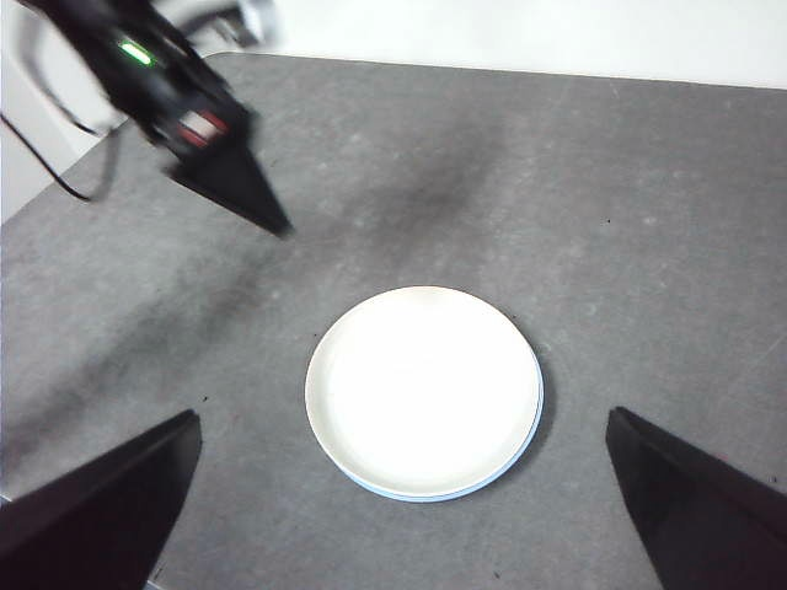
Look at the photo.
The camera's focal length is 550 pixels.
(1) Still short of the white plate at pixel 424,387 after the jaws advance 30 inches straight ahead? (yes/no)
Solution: No.
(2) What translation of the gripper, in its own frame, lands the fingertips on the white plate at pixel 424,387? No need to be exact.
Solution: 0.02 meters to the right; 0.19 meters down; 0.34 meters forward.
